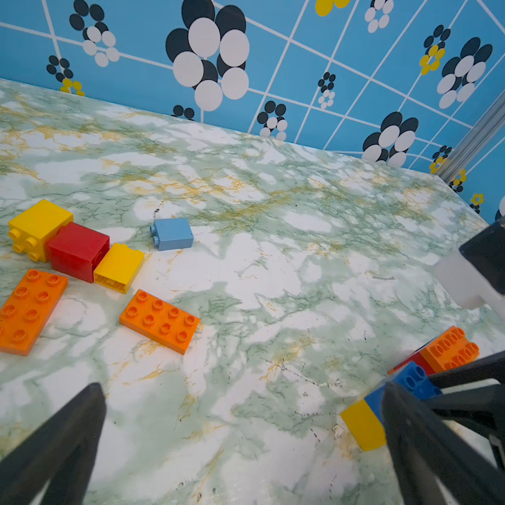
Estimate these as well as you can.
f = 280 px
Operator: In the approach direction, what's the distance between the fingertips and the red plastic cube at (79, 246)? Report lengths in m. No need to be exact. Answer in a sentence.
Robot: Projected onto the approach axis, the distance from the fingertips to the red plastic cube at (79, 246) comes to 0.16 meters.
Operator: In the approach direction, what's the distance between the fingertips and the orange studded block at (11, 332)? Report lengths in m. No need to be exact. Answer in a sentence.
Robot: Projected onto the approach axis, the distance from the fingertips to the orange studded block at (11, 332) comes to 0.09 meters.
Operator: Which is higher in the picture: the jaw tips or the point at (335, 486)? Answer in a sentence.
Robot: The jaw tips are higher in the picture.
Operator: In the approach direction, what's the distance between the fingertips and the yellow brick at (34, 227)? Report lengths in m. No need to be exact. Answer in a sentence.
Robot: Projected onto the approach axis, the distance from the fingertips to the yellow brick at (34, 227) comes to 0.17 meters.
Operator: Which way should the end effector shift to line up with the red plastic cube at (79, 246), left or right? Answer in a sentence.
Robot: To grasp the red plastic cube at (79, 246), the jaws have to slide left.
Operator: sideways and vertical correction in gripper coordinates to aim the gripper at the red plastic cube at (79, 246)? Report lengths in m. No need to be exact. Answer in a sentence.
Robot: The in-plane displacement from the gripper axis to the red plastic cube at (79, 246) amounts to 0.14 meters left and 0.03 meters down.
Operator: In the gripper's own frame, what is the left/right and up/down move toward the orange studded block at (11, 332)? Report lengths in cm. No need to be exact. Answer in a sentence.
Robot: To center the orange studded block at (11, 332) on the tool axis, the gripper moves 17 centimeters left and 6 centimeters down.
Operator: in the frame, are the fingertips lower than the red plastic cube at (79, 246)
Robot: Yes.
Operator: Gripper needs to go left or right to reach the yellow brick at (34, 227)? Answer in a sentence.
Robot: In the photo, the yellow brick at (34, 227) is found to the left of the gripper.
